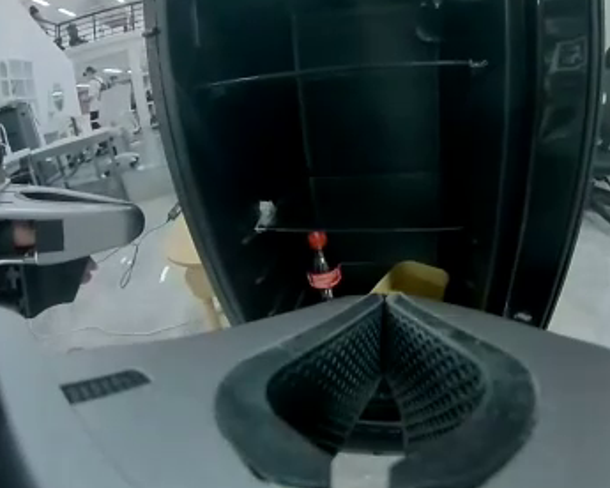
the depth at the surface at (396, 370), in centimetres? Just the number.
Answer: 10.4
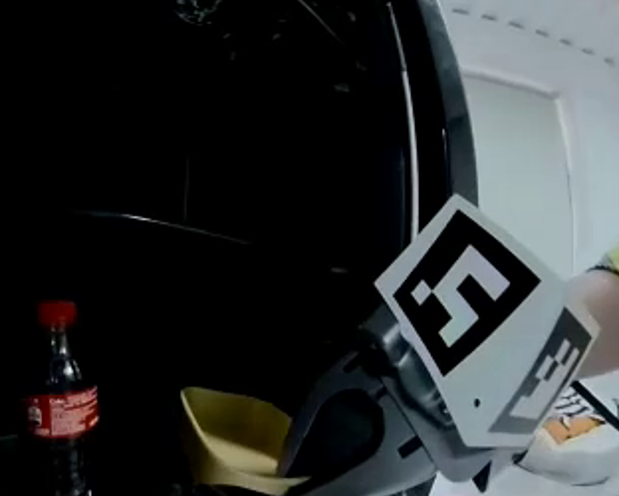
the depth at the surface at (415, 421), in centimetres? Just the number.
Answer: 14.4
